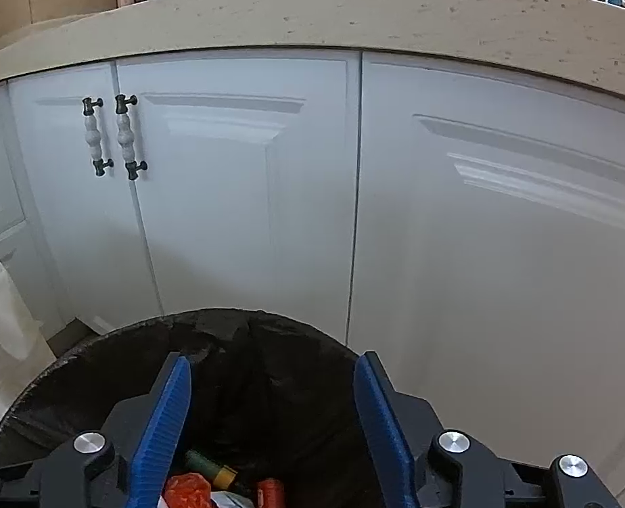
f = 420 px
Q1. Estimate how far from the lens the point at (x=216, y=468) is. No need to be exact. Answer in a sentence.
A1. Along the camera's viewing axis, the point at (x=216, y=468) is 33cm out.

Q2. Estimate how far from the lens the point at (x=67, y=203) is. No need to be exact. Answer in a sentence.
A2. Along the camera's viewing axis, the point at (x=67, y=203) is 69cm out.

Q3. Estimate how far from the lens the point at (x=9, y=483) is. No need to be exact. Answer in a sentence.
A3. Along the camera's viewing axis, the point at (x=9, y=483) is 6cm out.

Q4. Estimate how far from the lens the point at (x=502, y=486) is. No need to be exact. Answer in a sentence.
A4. Along the camera's viewing axis, the point at (x=502, y=486) is 7cm out.

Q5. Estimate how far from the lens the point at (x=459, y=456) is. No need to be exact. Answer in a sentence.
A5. Along the camera's viewing axis, the point at (x=459, y=456) is 7cm out.

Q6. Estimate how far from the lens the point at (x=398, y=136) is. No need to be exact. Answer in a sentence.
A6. Along the camera's viewing axis, the point at (x=398, y=136) is 34cm out.

